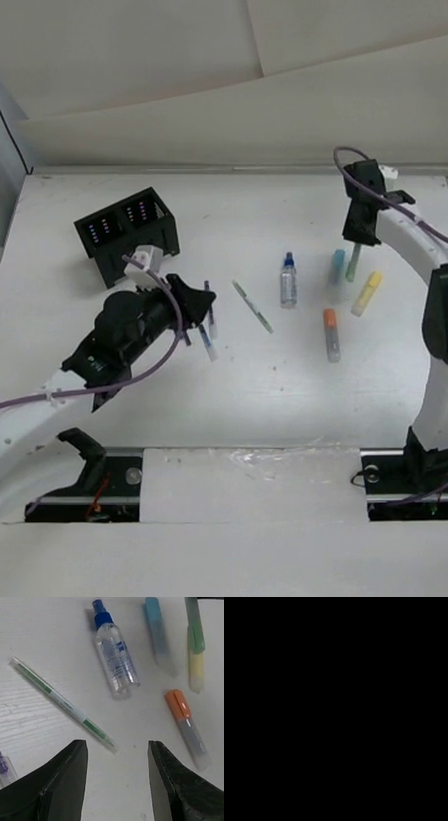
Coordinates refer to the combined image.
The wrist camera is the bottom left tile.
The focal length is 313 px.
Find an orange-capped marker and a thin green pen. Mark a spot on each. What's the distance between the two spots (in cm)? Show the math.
Orange-capped marker: at (186, 728), depth ≈ 43.5 cm
Thin green pen: at (63, 704), depth ≈ 34.5 cm
Gap in the image plane ≈ 15.6 cm
Depth gap = 43.5 - 34.5 = 9.0 cm
Straight-line distance = √(gap in the image plane² + depth gap²) = √(15.6² + 9.0²) = 18.0 cm
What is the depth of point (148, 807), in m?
0.362
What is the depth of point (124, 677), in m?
0.411
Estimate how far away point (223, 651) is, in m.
0.584
